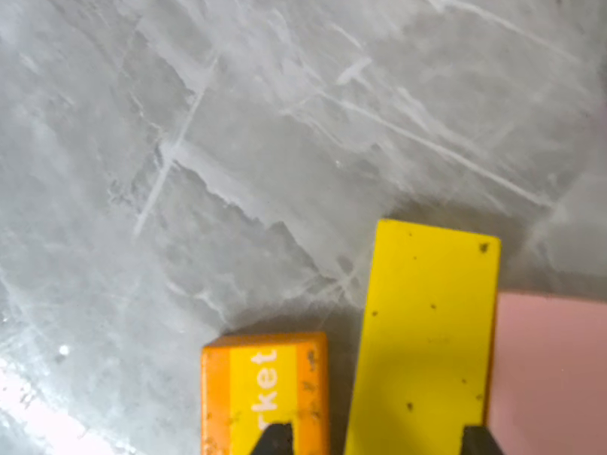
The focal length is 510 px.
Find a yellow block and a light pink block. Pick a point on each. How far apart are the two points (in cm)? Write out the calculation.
Yellow block: at (423, 365), depth ≈ 11.8 cm
Light pink block: at (553, 406), depth ≈ 11.7 cm
Offset across the image ≈ 3.1 cm
Depth offset = 11.8 − 11.7 = 0.1 cm
Distance = √(offset across the image² + depth offset²) = √(3.1² + 0.1²) = 3.1 cm
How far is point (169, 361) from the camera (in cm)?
13.1
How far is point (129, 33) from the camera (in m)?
0.141
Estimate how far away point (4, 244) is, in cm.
13.4
